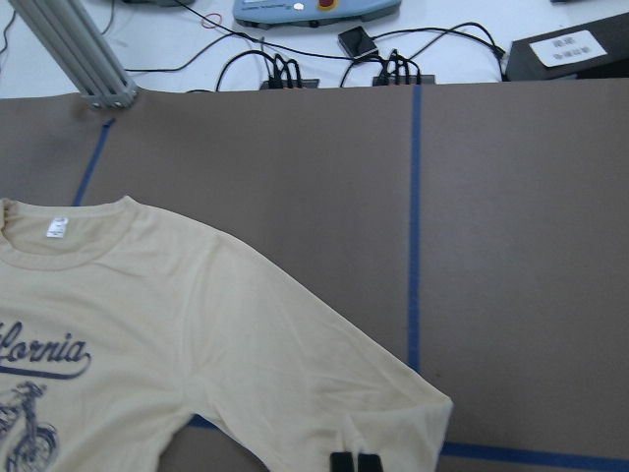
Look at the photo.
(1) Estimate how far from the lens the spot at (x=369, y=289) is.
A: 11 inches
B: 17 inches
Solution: B
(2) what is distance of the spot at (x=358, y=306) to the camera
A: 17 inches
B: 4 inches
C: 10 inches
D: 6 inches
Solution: A
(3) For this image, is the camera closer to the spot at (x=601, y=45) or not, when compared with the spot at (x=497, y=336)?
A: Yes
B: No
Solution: B
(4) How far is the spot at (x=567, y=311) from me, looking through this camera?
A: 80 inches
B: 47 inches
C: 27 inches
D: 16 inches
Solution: D
